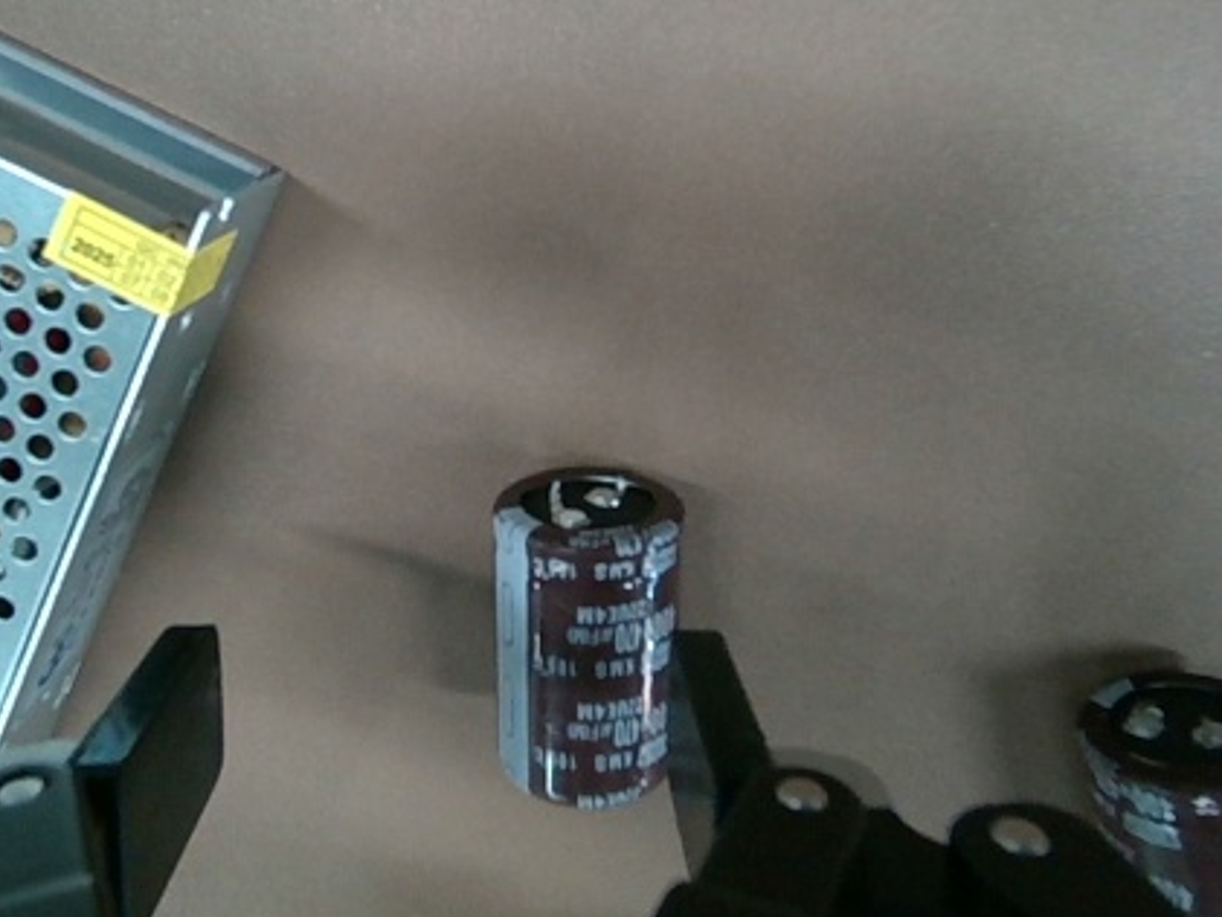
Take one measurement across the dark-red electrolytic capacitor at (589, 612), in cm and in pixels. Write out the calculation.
Actual size ≈ 5.3 cm
Endpoints: (589, 468), (589, 808)
Size in pixels = 808 - 468 = 340 px
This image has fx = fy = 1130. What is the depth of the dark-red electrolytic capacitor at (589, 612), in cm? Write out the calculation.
Depth = focal length · actual size / size in pixels = 1130 · 5.3 / 340 = 17.6 cm
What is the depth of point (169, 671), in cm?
14.2
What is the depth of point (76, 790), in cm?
11.3
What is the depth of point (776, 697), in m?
0.20
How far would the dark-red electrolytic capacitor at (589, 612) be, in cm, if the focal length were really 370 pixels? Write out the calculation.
Depth = focal length · actual size / size in pixels = 370 · 5.3 / 340 = 5.8 cm
